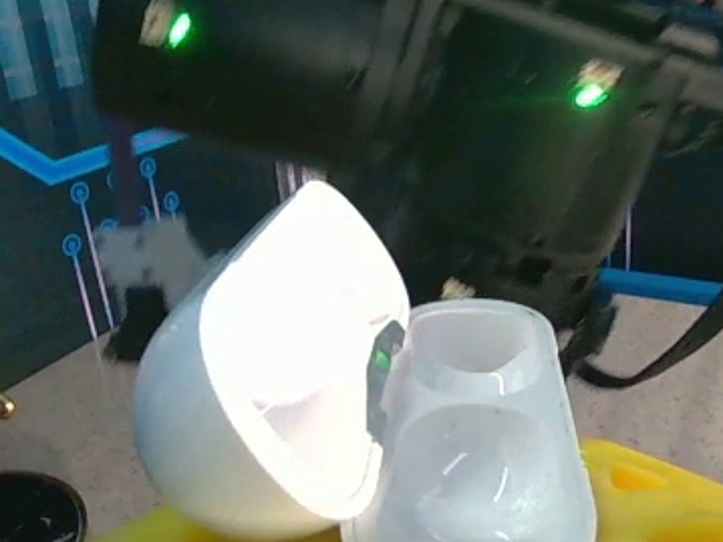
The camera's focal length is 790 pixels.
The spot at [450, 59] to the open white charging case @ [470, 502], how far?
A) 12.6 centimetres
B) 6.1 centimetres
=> A)
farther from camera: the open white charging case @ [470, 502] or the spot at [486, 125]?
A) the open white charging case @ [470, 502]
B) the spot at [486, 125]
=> B)
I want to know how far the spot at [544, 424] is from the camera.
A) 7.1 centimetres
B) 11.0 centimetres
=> A)
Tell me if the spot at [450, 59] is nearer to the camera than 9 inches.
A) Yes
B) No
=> A)
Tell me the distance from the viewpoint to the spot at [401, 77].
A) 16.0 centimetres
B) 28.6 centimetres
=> A)
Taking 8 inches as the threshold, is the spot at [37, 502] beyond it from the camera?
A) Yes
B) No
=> A)
